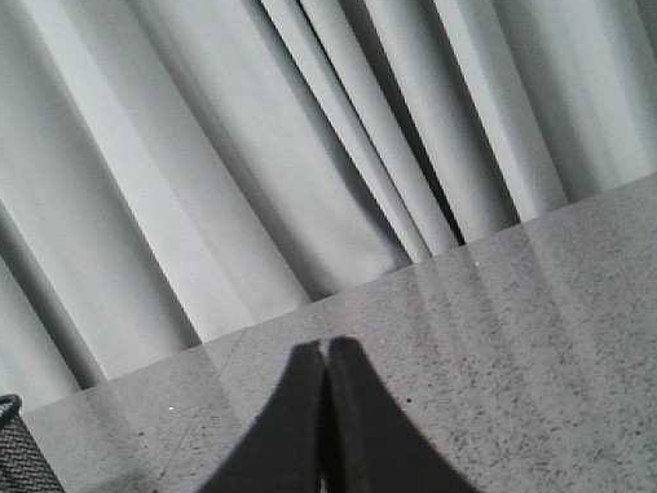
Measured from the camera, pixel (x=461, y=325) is 46 cm away.
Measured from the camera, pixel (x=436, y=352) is 44 cm away.
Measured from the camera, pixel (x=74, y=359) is 75 cm away.
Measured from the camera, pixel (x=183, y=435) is 49 cm away.
